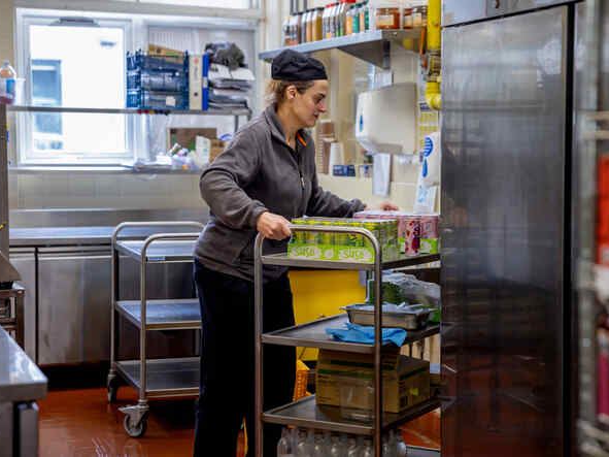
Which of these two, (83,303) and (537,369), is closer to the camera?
(537,369)

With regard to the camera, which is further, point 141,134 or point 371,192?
point 141,134

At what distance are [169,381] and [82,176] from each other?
7.79ft

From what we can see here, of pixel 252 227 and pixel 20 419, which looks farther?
pixel 252 227

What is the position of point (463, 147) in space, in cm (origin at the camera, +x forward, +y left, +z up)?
(237, -46, 24)

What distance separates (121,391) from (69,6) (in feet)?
9.24

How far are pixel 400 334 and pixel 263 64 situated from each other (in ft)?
13.3

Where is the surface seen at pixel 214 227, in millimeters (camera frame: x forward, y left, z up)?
(2746, 299, 3)

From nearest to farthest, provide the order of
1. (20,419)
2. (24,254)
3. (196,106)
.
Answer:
(20,419) < (24,254) < (196,106)

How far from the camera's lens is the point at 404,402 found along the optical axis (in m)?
2.76

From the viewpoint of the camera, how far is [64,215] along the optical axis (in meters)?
5.74

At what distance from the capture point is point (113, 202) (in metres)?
6.06

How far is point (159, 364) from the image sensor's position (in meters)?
4.40

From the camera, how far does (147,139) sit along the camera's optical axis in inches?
242

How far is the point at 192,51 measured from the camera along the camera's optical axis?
245 inches

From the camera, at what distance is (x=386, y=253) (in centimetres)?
258

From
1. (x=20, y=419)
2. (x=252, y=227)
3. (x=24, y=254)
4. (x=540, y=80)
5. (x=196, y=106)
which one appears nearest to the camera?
(x=20, y=419)

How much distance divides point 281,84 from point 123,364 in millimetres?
2166

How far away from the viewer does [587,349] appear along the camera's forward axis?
1052 mm

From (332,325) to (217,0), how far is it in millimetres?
4001

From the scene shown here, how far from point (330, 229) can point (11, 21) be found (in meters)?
4.07

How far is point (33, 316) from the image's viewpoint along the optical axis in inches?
182

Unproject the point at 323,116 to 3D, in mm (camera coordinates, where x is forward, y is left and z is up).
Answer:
(5393, -122, 738)
